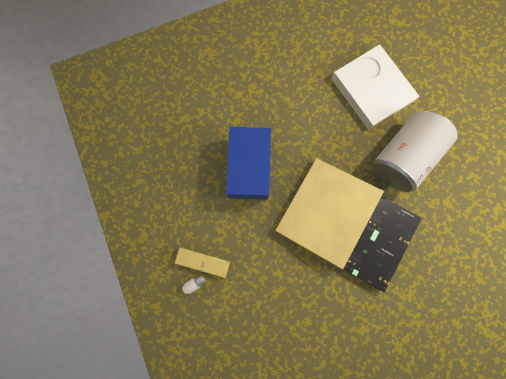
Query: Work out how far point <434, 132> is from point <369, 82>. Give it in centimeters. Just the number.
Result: 13.6
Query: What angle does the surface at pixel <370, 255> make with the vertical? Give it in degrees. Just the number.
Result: 90
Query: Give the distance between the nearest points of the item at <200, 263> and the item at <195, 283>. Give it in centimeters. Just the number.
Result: 0.6
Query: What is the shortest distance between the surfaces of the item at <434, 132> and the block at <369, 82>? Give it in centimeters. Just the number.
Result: 2.2
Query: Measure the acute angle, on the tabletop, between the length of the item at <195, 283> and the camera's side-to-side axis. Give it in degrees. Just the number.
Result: 32
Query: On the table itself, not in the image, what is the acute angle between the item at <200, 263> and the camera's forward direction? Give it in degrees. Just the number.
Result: 71
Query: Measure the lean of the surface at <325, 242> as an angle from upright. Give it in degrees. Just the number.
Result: 81
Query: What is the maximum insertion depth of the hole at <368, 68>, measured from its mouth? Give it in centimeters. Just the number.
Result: 0.3
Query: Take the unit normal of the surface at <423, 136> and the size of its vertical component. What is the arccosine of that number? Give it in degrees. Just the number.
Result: 18
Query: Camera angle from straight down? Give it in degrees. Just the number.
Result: 8
